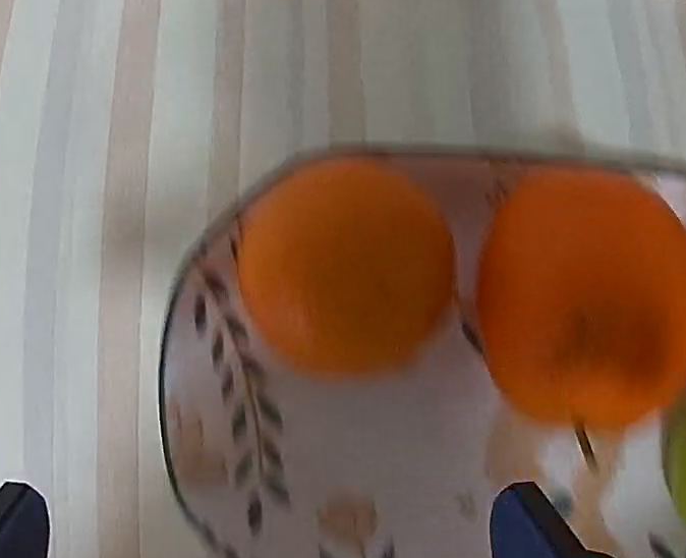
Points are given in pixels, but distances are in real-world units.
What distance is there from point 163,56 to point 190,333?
0.111m

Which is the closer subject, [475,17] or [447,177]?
[447,177]

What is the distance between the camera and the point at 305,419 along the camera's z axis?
0.679 ft

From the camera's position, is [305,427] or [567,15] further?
[567,15]

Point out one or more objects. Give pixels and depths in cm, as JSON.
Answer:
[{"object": "flowered plate", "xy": [344, 499], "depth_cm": 20.5}]

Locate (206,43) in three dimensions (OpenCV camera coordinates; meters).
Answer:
(-0.051, -0.092, 0.227)

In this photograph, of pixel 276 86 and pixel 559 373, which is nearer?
pixel 559 373

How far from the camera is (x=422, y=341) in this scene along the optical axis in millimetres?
176

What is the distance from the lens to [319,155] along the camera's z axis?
0.228m

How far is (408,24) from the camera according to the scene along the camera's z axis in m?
0.242

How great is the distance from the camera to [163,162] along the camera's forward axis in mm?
219

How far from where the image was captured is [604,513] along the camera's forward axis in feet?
0.715

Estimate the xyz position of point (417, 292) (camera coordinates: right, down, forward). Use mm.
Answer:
(20, 4, 169)

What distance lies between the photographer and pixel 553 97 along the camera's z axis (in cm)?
24.8

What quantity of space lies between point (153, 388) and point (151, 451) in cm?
2.2

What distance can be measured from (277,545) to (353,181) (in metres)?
0.116

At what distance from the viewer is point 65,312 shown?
0.206 metres

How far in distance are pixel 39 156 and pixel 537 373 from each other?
188 mm
